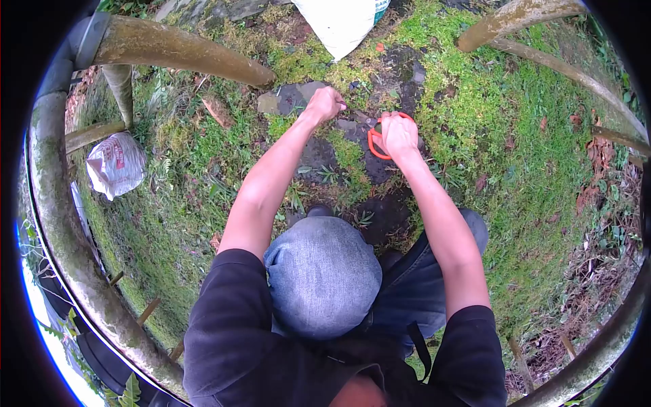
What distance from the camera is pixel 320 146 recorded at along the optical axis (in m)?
0.553

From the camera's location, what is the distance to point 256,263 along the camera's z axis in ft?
0.802

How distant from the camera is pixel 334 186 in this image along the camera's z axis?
0.594 metres

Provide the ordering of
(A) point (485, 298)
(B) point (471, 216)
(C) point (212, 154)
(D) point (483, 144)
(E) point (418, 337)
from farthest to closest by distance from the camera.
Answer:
(C) point (212, 154) → (D) point (483, 144) → (B) point (471, 216) → (E) point (418, 337) → (A) point (485, 298)

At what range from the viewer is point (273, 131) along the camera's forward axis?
562 mm

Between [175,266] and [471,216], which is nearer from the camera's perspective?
[471,216]

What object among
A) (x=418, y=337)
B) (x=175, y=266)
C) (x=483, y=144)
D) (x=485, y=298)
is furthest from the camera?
(x=175, y=266)

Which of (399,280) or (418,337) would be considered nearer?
(418,337)

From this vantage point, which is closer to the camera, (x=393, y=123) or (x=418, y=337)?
(x=418, y=337)

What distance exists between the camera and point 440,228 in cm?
32.8

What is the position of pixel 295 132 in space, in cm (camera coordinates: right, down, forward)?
(-8.1, -14.7, 38.0)

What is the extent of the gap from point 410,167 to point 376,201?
0.232 metres

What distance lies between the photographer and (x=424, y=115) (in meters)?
0.490

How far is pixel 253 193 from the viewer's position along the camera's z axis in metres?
0.312

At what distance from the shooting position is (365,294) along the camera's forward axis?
0.188m

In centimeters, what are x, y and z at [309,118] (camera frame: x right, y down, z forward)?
(-5.9, -18.6, 40.4)

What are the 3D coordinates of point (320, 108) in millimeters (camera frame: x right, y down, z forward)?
(-38, -221, 425)

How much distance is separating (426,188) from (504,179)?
0.439 meters

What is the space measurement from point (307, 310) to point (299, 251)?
59 millimetres

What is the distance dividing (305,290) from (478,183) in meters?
0.624

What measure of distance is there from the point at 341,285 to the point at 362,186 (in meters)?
0.430

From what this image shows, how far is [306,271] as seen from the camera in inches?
7.29

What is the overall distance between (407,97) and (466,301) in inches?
19.29
